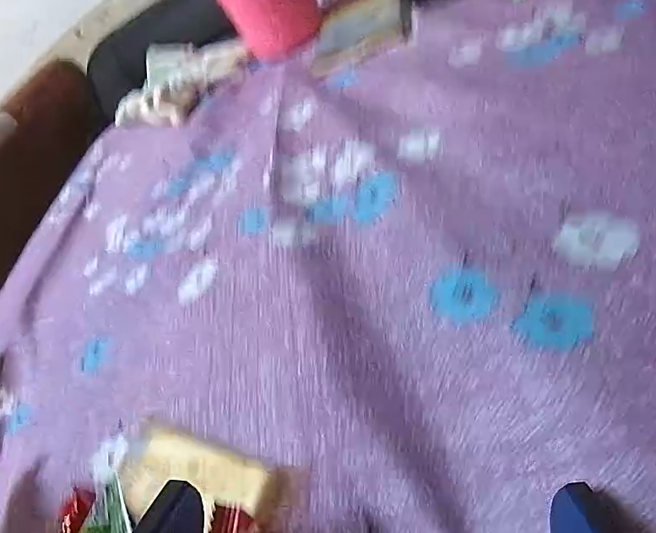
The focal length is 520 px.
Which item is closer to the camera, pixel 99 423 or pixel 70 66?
pixel 99 423

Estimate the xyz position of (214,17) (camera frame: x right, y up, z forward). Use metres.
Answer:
(-0.333, 0.719, 1.342)

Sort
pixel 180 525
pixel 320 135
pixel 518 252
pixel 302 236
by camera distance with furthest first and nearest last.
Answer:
1. pixel 320 135
2. pixel 302 236
3. pixel 518 252
4. pixel 180 525

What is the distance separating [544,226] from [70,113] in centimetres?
176.2

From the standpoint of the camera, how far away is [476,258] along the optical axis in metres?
0.17

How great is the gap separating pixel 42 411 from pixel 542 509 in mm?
287

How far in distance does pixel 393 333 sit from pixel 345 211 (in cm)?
7.5

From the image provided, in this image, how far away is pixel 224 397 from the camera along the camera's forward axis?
0.635ft

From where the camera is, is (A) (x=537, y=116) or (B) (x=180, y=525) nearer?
(B) (x=180, y=525)

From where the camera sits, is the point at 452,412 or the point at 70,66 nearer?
the point at 452,412

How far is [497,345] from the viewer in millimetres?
145

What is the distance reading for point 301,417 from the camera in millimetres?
164

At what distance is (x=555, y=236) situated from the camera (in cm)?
16.1

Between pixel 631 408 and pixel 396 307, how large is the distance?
8.5cm

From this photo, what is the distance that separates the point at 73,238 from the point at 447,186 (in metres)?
0.38

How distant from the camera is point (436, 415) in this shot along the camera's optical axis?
0.14m

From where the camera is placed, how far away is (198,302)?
24.7 cm

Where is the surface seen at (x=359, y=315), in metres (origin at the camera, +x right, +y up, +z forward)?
(0.011, -0.017, 0.180)

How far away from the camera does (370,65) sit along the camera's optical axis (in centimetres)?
34.1

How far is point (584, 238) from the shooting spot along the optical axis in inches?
6.10

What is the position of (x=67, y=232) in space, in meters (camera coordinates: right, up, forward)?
(-0.250, 0.040, 0.455)

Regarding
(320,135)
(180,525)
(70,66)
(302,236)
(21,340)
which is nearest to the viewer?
(180,525)

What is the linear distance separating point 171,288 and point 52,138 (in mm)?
1524
